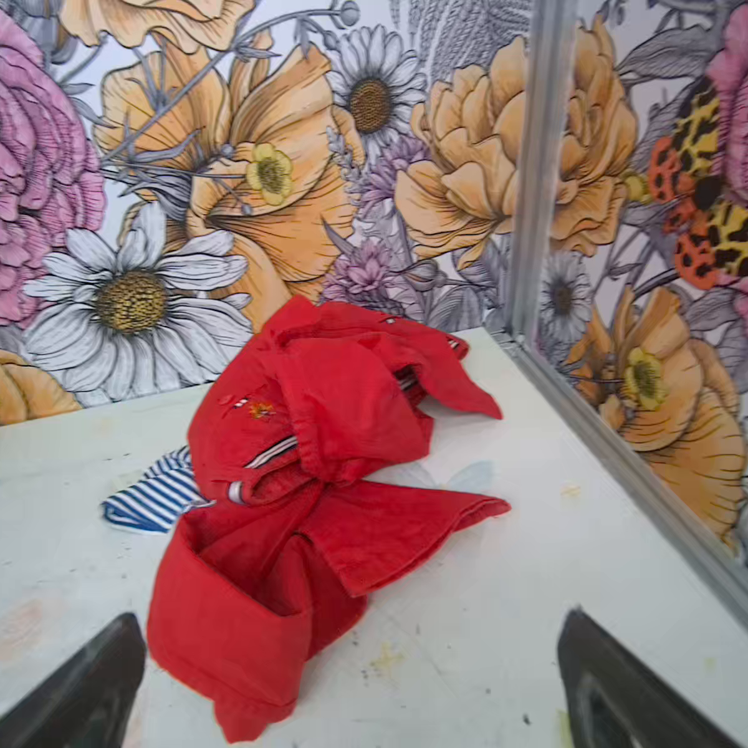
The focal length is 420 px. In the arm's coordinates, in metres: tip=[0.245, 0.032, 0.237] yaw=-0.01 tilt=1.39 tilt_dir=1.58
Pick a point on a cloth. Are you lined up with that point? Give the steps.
Cloth: pixel (275, 562)
Where the gripper would land if lowered straight down: below the picture
Offset right in the picture ≈ -0.075 m
Offset up in the picture ≈ 0.140 m
Picture right, in the arm's axes = (cos(yaw), sin(yaw)) = (cos(-0.01), sin(-0.01)) = (1.000, -0.010)
Picture up, in the arm's axes = (-sin(yaw), cos(yaw)) = (0.010, 1.000)
Move = offset right × picture right + offset up × picture up = -0.075 × (1.000, -0.010) + 0.140 × (0.010, 1.000) = (-0.074, 0.141) m
Goal = tip + move = (0.245, 0.032) + (-0.074, 0.141) = (0.171, 0.173) m
Length of the move = √((-0.074)² + 0.141²) = 0.159 m
Lined up (within 0.02 m)? 0.159 ≥ 0.02, so no
